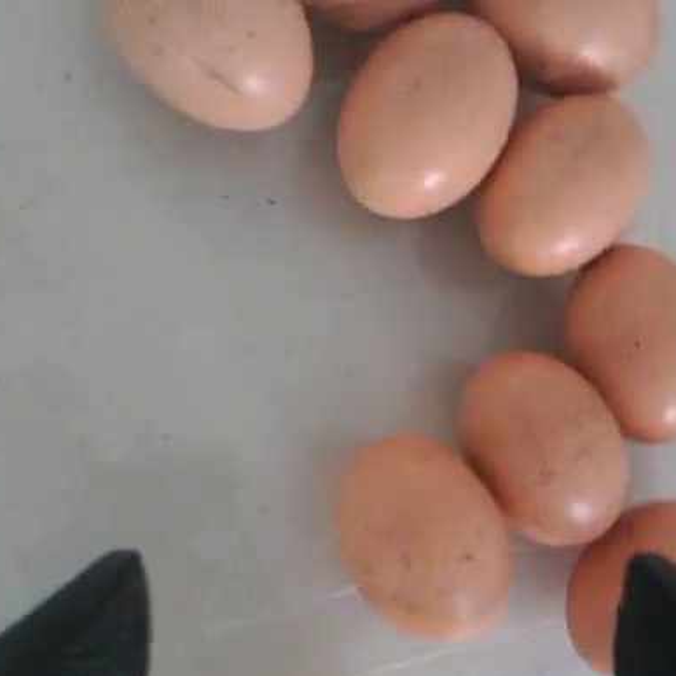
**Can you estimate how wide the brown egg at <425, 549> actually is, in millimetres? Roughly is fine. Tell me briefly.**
40 mm, roughly.

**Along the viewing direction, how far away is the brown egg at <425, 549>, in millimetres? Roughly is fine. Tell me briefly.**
I'd say 209 mm.

